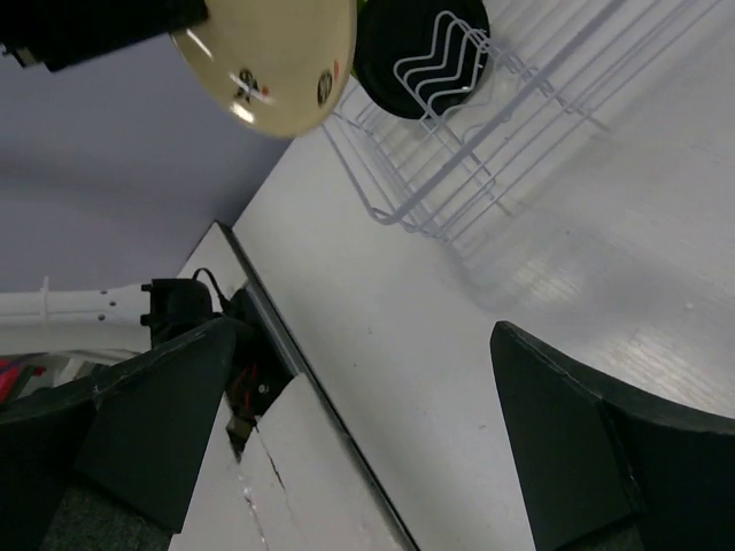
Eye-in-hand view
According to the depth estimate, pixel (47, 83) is 59.1 cm from the camera.
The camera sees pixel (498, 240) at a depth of 42.6 cm.
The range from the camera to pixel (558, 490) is 9.3 cm.
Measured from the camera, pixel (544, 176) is 41.7 cm away.
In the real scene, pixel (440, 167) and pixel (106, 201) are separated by 53.7 cm, point to point.
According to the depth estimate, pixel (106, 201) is 70.5 cm from the camera.
